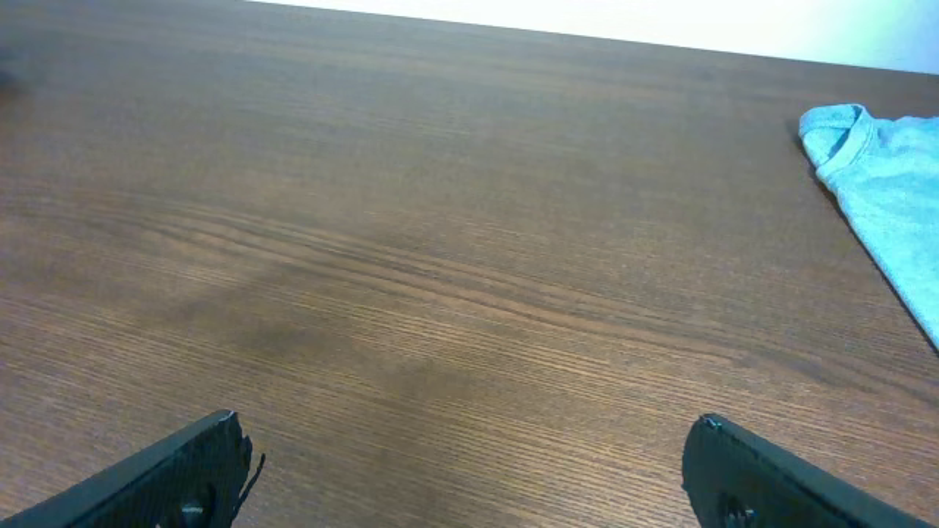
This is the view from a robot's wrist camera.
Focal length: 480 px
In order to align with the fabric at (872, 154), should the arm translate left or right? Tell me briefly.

The fabric at (872, 154) is positioned to the gripper's right.

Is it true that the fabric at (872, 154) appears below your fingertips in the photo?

No.

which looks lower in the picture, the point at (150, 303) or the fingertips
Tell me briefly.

The fingertips are lower in the picture.

